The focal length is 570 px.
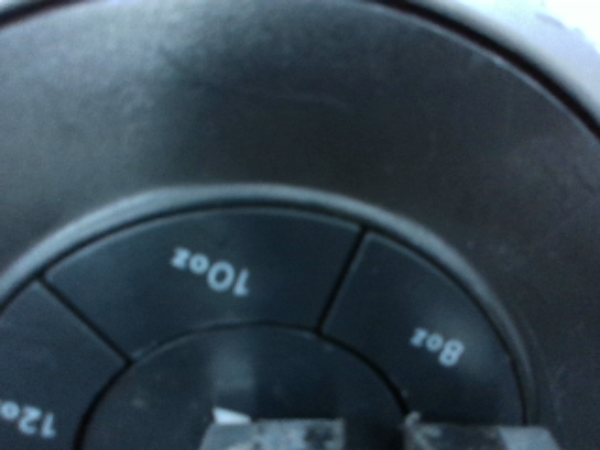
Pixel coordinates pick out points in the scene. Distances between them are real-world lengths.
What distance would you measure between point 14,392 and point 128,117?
0.032 m

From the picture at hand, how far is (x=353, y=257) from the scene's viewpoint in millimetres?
60

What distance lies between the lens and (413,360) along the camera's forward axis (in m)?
0.065

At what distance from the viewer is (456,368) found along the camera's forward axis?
66 millimetres

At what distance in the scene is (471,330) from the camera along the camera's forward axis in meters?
0.064

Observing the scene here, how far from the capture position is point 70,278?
0.058 m

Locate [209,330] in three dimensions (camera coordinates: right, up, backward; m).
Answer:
(-0.011, -0.011, -0.062)

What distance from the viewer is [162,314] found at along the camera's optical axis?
60 millimetres

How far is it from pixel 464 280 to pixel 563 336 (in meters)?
0.015

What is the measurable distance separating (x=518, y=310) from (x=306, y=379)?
2.5 centimetres

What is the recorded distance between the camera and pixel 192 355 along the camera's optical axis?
0.062m

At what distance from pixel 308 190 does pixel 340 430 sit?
27mm

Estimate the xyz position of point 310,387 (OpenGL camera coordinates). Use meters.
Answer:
(0.000, -0.019, -0.065)

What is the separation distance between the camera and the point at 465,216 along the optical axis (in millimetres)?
61

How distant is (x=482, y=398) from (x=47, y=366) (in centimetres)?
4.9

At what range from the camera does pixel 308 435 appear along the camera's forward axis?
62 millimetres

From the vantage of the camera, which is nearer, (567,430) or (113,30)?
(113,30)

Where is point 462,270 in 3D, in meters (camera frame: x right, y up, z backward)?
(0.017, -0.005, -0.062)
